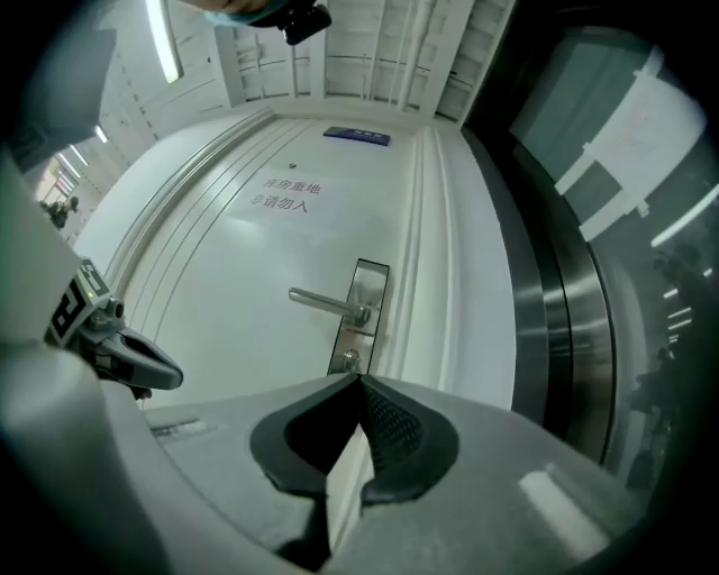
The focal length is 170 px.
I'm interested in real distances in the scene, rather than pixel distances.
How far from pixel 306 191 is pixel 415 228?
317mm

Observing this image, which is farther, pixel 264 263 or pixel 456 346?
pixel 264 263

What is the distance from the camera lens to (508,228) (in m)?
0.39

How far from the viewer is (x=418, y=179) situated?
1.485ft

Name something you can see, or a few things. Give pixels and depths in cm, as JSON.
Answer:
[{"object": "small round keyhole", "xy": [349, 359], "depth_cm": 28.2}]

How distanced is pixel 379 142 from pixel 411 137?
0.709 ft

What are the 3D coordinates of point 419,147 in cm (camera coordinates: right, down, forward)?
(24.9, -58.1, 56.9)

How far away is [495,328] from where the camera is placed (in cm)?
30.1

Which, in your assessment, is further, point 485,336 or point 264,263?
point 264,263

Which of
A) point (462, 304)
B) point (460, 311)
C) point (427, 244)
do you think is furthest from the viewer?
point (427, 244)

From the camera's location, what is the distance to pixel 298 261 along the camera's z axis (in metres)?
0.35

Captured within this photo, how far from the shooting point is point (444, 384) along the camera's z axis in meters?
0.23

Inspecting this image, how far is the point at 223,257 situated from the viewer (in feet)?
1.12

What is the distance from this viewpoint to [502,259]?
374mm

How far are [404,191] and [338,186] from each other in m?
0.20

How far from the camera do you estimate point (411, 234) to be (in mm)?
364

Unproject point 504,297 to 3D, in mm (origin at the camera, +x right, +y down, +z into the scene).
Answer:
(345, 23, 332)

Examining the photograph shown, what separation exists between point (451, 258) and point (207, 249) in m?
0.58
